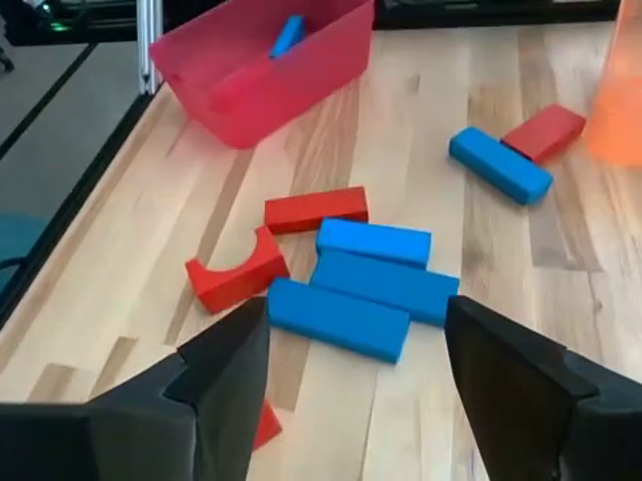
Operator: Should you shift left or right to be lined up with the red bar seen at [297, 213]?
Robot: Left.
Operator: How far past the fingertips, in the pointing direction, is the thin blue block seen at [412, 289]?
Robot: About 0.142 metres.
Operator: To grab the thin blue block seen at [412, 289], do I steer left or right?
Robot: Right.
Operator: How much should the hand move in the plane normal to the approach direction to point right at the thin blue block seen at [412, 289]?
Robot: Right by 0.048 metres, then down by 0.063 metres.
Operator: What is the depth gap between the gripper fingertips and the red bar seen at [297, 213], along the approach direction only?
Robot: About 0.207 metres.
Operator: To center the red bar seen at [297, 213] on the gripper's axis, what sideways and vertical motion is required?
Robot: Left by 0.025 metres, then down by 0.034 metres.
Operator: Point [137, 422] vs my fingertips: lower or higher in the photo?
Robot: Lower.
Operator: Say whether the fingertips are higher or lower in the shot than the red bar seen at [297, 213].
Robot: Lower.
